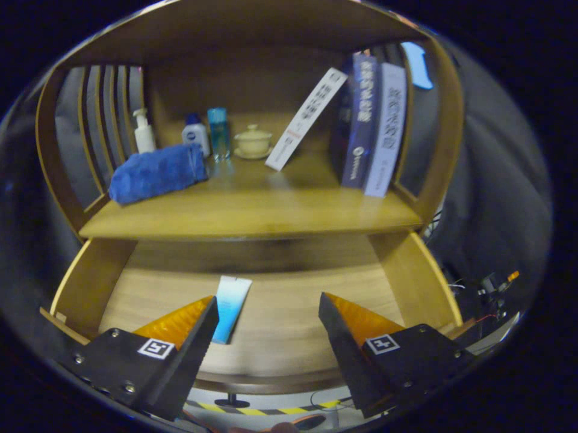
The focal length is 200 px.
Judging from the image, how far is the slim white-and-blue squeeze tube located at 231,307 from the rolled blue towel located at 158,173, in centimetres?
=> 25.5 centimetres
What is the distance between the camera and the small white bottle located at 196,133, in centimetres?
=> 37.4 centimetres
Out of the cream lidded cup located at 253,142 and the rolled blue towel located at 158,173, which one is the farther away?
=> the cream lidded cup
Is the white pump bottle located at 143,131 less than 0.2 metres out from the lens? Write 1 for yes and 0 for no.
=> 0
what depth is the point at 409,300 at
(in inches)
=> 9.0 inches
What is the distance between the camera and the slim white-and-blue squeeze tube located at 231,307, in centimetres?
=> 23.8 centimetres
